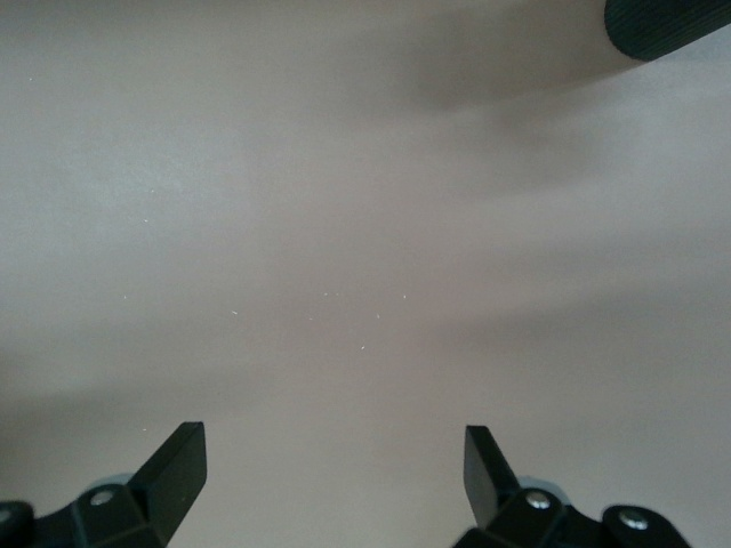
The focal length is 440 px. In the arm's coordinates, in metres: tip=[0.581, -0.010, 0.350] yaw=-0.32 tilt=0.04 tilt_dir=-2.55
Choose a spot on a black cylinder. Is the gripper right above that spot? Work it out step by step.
Black cylinder: pixel (645, 29)
Going straight down, the gripper lands at: (362, 284)
Gap right in the picture ≈ 0.259 m
Gap up in the picture ≈ 0.242 m
Picture right, in the arm's axes = (cos(yaw), sin(yaw)) = (cos(-0.32), sin(-0.32)) = (0.949, -0.315)
Picture up, in the arm's axes = (-sin(yaw), cos(yaw)) = (0.315, 0.949)
Move = gap right × picture right + gap up × picture up = 0.259 × (0.949, -0.315) + 0.242 × (0.315, 0.949) = (0.322, 0.148) m
Goal = tip + move = (0.581, -0.010) + (0.322, 0.148) = (0.903, 0.138) m
Length of the move = √(0.322² + 0.148²) = 0.354 m
Lined up (within 0.02 m)? 0.354 ≥ 0.02, so no
